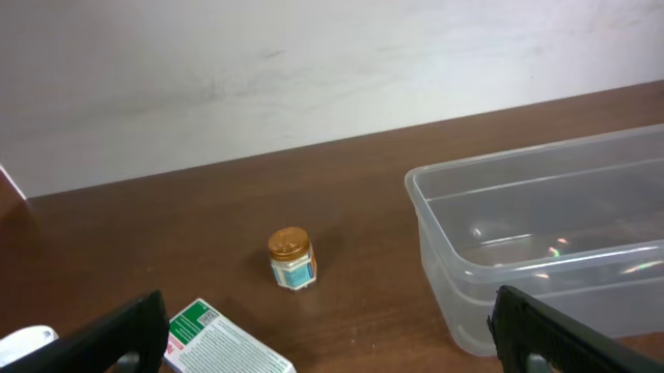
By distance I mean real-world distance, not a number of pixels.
- How far is pixel 280,207 from pixel 195,50?
- around 29.7 cm
- For this image, determine the depth of pixel 114,121.
- around 58.3 cm
- Tell me the distance from the viewpoint to pixel 336,21.
- around 53.3 cm
